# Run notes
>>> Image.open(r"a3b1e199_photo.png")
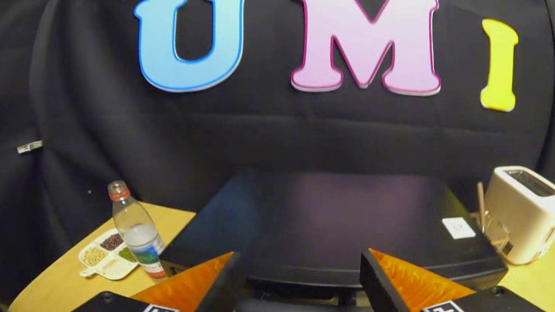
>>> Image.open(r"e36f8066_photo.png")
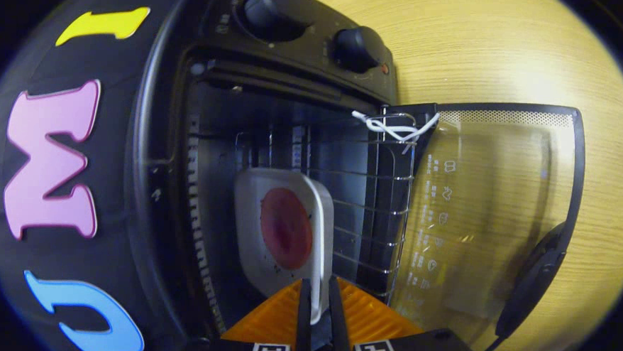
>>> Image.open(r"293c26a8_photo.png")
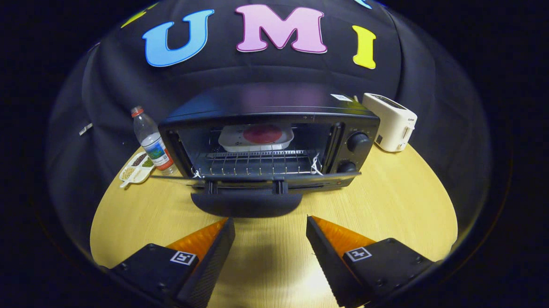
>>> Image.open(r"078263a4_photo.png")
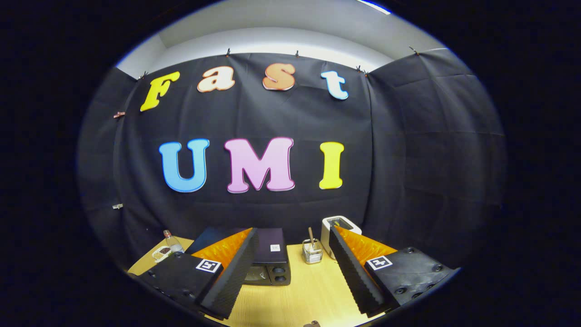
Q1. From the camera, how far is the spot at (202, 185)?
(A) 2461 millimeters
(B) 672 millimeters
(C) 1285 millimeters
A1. B

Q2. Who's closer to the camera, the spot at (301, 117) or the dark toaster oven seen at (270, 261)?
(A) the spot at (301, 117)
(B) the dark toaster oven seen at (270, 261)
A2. B

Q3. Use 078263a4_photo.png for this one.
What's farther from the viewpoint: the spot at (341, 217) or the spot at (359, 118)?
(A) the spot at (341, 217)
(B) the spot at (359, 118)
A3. B

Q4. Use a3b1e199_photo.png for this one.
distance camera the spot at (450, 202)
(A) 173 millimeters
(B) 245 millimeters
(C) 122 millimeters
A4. B

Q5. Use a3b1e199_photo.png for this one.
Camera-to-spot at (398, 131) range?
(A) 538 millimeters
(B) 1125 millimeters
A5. A

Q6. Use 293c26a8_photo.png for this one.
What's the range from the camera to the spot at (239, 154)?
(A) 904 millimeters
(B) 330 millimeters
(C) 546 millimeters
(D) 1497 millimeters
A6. B

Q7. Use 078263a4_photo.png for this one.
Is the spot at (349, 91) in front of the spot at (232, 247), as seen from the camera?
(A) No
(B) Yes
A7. A

